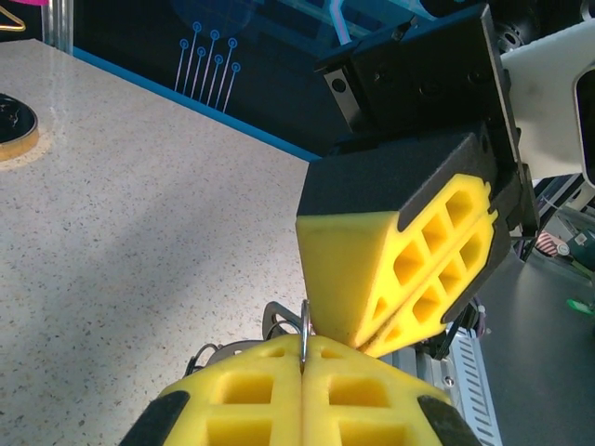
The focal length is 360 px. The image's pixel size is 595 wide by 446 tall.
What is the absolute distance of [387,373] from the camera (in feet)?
0.232

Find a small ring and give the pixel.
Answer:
[304, 329]

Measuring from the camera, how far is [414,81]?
0.382 ft

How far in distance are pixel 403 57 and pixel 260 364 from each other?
0.099 meters

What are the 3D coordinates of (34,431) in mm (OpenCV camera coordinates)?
(-170, 135, 232)

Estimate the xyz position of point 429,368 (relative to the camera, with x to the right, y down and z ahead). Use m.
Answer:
(0.145, 0.160, 0.395)

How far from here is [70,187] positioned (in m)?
0.414

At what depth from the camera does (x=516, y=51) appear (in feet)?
0.378

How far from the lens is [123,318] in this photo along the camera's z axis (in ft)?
1.030

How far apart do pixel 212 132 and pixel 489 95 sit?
594 millimetres

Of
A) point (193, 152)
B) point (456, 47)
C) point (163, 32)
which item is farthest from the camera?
point (163, 32)

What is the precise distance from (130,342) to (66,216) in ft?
0.556

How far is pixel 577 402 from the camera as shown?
0.441 metres

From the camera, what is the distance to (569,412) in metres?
0.423

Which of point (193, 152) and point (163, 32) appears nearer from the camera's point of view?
point (193, 152)

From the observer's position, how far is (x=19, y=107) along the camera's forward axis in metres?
0.460

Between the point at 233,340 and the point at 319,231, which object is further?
the point at 233,340

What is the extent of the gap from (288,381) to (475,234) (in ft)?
0.258
